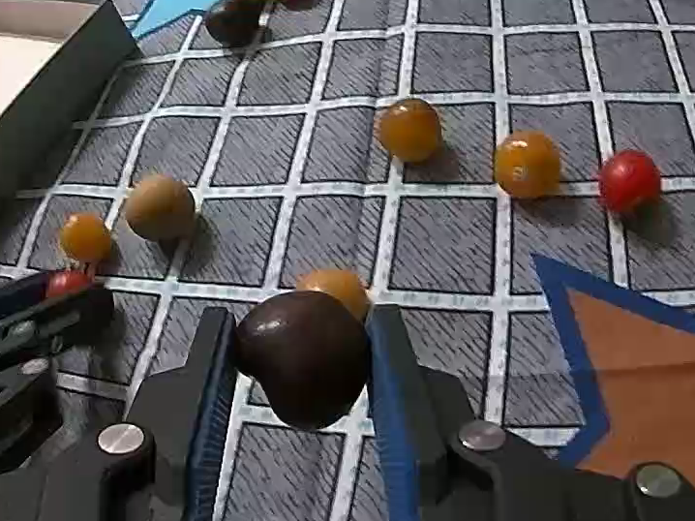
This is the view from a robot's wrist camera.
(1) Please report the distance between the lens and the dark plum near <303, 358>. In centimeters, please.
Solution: 10.9cm
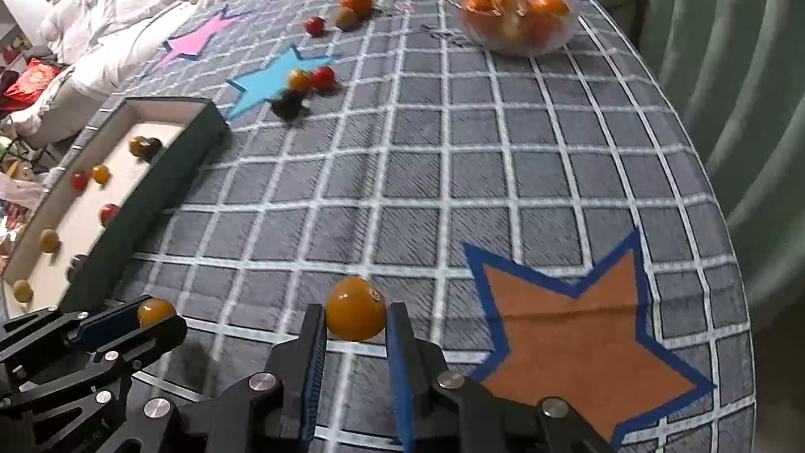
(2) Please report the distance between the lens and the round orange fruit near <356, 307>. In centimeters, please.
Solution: 11.5cm
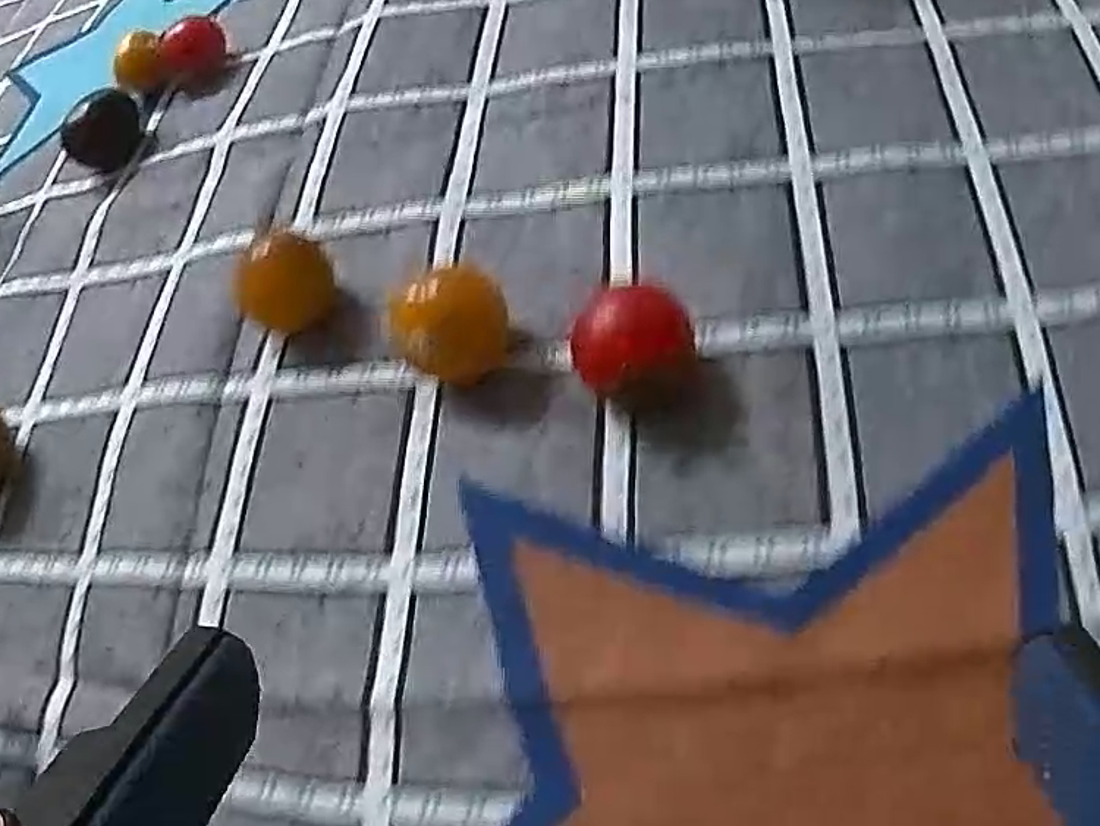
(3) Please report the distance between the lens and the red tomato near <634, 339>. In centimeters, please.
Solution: 15.4cm
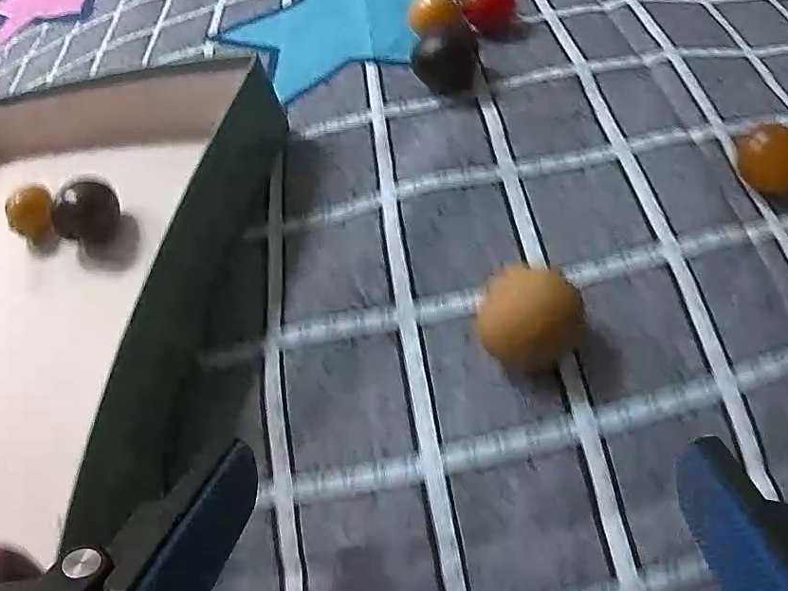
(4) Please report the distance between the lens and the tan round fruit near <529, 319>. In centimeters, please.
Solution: 13.6cm
